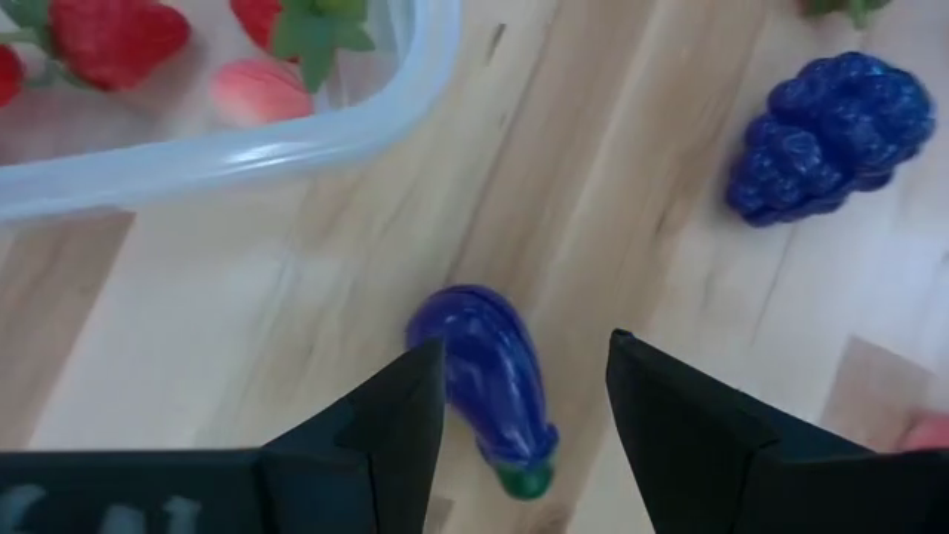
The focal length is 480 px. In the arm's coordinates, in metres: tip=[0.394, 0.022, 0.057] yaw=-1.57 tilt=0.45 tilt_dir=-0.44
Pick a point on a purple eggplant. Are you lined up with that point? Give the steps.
Purple eggplant: at (487, 370)
Spot straight below the gripper: (492, 342)
Gap right in the picture ≈ -0.001 m
Gap up in the picture ≈ -0.008 m
Picture right, in the arm's axes = (cos(yaw), sin(yaw)) = (cos(-1.57), sin(-1.57)) = (0.001, -1.000)
Picture up, in the arm's axes = (-sin(yaw), cos(yaw)) = (1.000, 0.001)
Move = gap right · picture right + gap up · picture up = -0.001 · (0.001, -1.000) + (-0.008) · (1.000, 0.001) = (-0.008, 0.001) m
Goal = tip + move = (0.394, 0.022) + (-0.008, 0.001) = (0.386, 0.023) m
Distance to move = √((-0.008)² + 0.001²) = 0.008 m
Lined up (within 0.02 m)? 0.008 < 0.02, so yes
